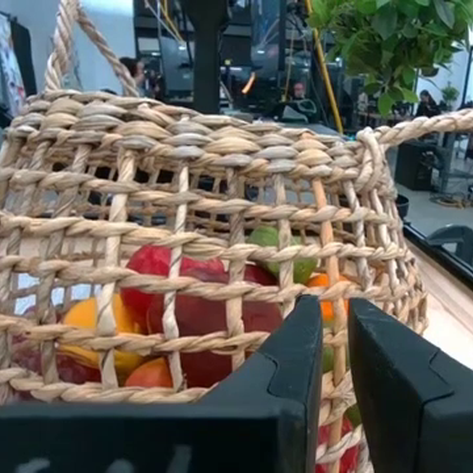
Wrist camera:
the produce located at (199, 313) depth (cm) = 17.7
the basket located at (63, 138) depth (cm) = 18.3
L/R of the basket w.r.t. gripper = left
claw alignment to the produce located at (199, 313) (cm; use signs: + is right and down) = -5.2, 3.5
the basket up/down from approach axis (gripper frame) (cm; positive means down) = -3.2
